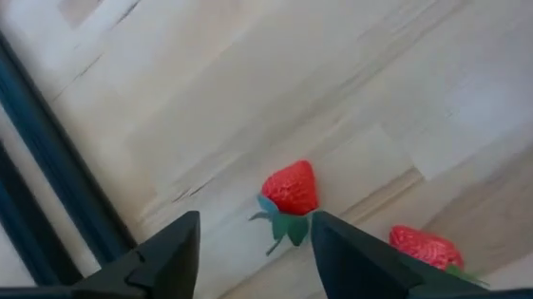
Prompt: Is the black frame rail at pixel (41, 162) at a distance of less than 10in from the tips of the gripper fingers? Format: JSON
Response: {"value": true}

